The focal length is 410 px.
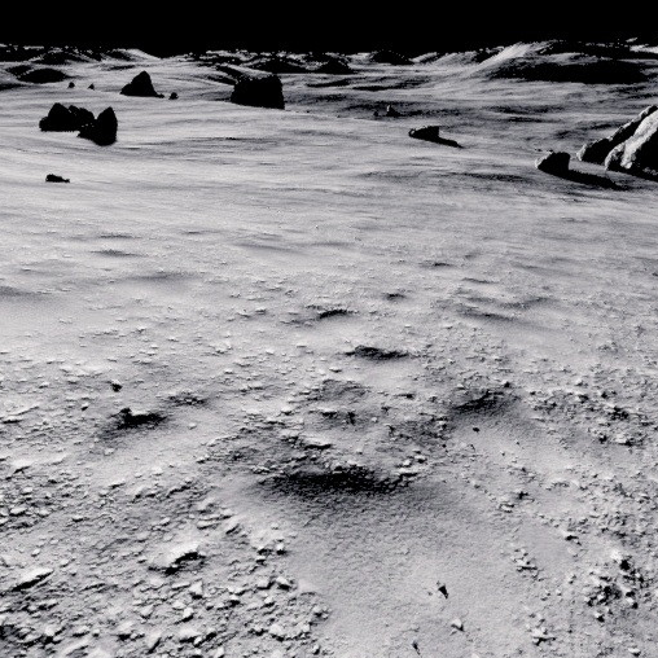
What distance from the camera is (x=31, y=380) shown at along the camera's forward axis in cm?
295

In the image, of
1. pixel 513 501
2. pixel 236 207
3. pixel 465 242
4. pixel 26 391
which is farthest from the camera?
pixel 236 207

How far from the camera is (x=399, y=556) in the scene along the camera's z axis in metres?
2.05

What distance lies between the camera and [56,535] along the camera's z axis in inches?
73.8

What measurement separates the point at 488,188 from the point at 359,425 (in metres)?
21.4

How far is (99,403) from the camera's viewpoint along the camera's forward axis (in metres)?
2.83

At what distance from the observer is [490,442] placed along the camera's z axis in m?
3.13

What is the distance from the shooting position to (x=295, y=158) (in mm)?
27617

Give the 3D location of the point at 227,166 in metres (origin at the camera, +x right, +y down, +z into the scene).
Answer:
(-5.60, -8.93, 24.02)

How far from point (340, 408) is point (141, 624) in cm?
196

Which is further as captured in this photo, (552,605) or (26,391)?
(26,391)

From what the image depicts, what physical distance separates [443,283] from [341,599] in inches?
238

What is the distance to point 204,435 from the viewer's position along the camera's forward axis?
2687 mm

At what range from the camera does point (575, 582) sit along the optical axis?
6.81ft

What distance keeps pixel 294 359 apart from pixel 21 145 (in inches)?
1093

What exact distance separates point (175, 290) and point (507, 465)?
160 inches

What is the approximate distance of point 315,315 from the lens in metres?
4.98

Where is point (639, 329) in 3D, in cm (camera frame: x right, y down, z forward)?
(485, 2, 636)

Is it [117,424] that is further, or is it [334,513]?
[117,424]

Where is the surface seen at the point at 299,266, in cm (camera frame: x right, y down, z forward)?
(-46, -100, 683)

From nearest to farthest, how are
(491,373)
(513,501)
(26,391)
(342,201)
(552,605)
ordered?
1. (552,605)
2. (513,501)
3. (26,391)
4. (491,373)
5. (342,201)

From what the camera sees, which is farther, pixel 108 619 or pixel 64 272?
pixel 64 272

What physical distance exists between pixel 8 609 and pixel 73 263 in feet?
15.4
